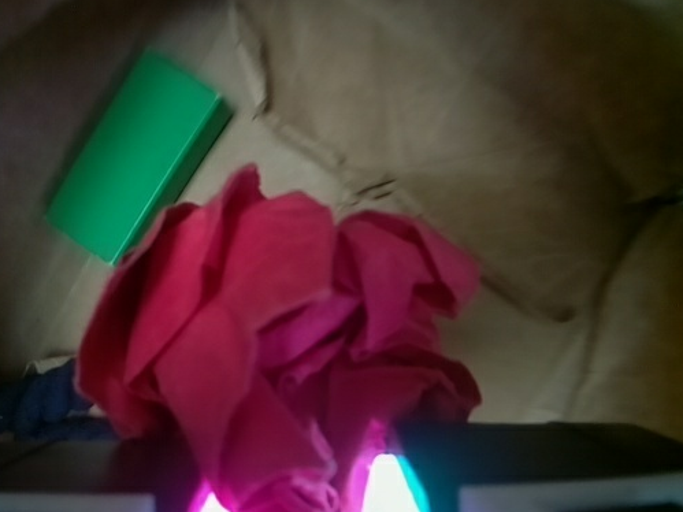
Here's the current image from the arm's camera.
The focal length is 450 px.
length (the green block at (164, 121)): 61 millimetres
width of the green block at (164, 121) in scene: 32 millimetres
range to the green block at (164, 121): 135 millimetres
